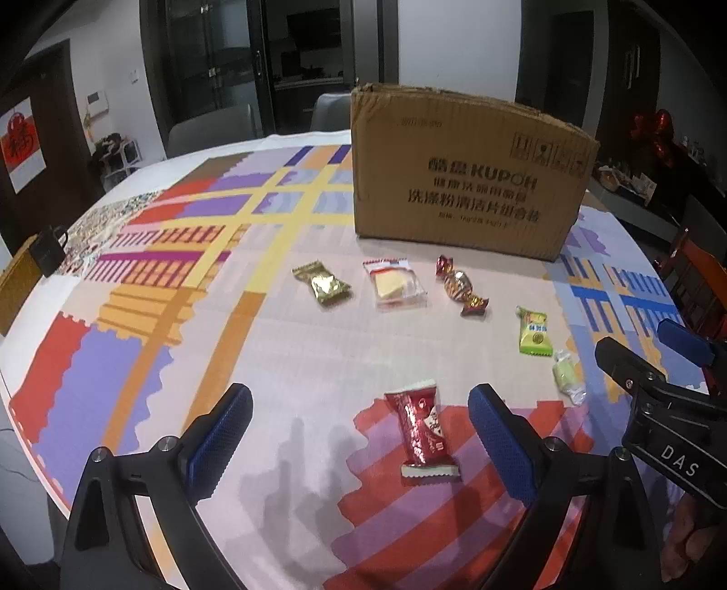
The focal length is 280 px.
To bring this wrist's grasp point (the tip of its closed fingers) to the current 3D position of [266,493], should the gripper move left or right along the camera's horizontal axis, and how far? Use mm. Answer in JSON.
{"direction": "left", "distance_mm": 56}

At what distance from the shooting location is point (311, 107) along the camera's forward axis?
8.699ft

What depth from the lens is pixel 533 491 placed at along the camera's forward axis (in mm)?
52

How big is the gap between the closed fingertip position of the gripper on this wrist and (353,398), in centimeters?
5.3

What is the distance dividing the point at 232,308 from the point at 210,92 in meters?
1.825

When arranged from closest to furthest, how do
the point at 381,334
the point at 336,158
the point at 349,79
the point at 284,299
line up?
the point at 381,334 < the point at 284,299 < the point at 336,158 < the point at 349,79

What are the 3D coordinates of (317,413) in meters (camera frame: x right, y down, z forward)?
(-0.027, 0.068, 0.171)

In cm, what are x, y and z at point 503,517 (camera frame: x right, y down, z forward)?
(8.6, 12.6, 11.7)

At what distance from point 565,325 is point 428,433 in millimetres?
171

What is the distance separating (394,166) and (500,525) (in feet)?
0.914

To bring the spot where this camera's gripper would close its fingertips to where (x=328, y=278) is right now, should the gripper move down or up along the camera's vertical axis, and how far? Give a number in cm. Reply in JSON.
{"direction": "up", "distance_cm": 6.1}

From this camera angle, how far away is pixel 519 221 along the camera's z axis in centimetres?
23.3

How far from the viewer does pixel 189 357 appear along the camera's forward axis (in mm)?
198

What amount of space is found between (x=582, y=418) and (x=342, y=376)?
7.37 inches

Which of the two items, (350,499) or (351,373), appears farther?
(351,373)

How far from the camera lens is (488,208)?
0.758ft

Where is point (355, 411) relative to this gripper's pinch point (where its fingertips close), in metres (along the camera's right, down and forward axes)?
(-0.003, 0.031, 0.041)

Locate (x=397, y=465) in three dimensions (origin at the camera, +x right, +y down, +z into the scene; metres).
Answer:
(0.022, 0.093, 0.147)

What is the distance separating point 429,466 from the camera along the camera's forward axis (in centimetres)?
13.4

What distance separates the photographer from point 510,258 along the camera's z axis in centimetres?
26.5

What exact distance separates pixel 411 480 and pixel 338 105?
0.803m

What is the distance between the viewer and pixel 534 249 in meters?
0.253

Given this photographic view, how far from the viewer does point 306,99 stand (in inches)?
101.45

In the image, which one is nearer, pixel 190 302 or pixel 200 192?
pixel 190 302

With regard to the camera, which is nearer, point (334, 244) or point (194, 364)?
point (194, 364)

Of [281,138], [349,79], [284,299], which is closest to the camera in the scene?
[284,299]

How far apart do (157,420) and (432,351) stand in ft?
0.718
